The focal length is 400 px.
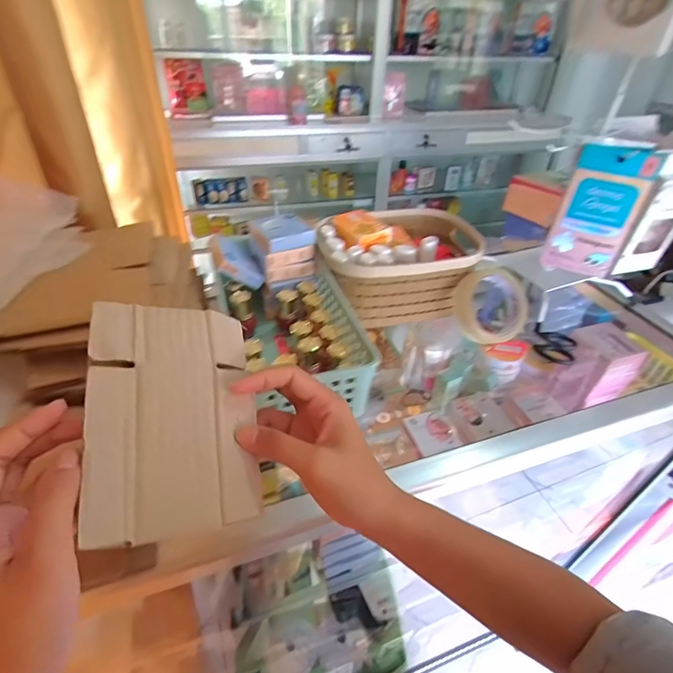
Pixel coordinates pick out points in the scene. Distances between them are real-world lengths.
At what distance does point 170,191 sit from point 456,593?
1.40 meters

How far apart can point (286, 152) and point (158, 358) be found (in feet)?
5.33

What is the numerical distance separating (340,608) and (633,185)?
1.16m

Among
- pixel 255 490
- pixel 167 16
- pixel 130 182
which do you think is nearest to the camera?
pixel 255 490

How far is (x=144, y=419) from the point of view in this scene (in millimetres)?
238

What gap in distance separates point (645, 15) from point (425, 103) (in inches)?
82.89

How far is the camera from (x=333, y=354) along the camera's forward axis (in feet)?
1.38

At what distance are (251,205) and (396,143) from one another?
698 millimetres

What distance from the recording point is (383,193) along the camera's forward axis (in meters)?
1.93

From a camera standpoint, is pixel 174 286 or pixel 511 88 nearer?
pixel 174 286

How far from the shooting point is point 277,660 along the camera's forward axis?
3.526ft

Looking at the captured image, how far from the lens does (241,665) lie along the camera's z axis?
3.465 feet

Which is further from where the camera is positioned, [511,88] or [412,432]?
[511,88]

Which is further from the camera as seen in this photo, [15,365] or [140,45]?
[140,45]

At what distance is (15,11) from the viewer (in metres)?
0.46

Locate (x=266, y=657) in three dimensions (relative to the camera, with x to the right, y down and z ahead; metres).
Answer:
(-0.185, 0.852, 1.074)

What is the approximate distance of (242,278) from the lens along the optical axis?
49.8cm

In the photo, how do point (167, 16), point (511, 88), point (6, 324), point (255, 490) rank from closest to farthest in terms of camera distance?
1. point (255, 490)
2. point (6, 324)
3. point (167, 16)
4. point (511, 88)

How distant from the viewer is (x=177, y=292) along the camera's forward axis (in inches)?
16.95

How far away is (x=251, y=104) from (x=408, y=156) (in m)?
0.73

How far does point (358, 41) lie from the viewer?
1872mm

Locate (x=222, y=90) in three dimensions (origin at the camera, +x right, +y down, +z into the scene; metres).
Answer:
(-0.491, -1.057, 1.737)

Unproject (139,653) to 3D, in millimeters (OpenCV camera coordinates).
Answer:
(-409, 659, 840)
